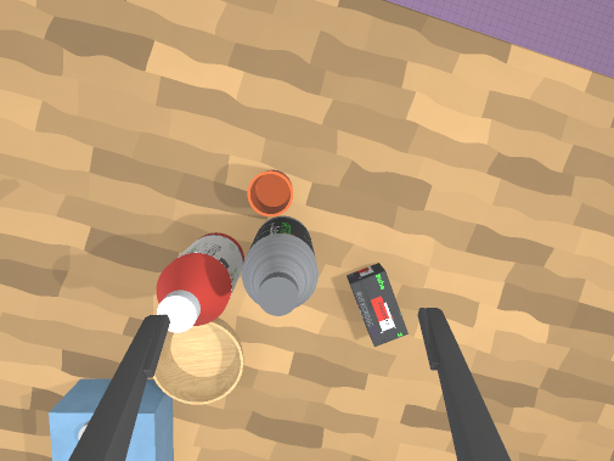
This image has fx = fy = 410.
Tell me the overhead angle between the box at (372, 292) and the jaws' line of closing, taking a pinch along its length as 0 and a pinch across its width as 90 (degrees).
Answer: 71°.
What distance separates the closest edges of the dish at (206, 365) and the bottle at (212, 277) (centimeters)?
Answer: 3 centimeters.
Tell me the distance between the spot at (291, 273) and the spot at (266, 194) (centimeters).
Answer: 17 centimeters.
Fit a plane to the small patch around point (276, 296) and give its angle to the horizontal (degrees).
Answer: 0°.
